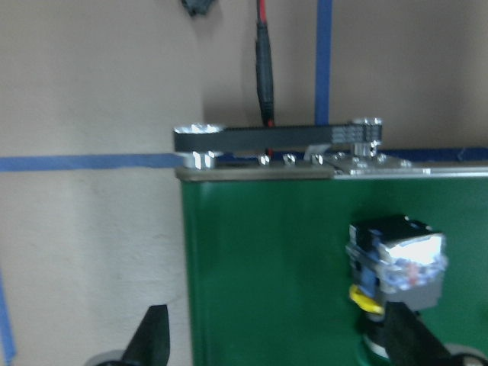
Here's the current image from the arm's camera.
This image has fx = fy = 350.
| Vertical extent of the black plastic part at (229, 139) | 73mm |
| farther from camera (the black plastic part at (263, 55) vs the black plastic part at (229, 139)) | The black plastic part at (263, 55) |
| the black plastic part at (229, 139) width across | 11mm |
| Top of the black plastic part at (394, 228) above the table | 85mm |
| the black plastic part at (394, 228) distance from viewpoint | 184mm |
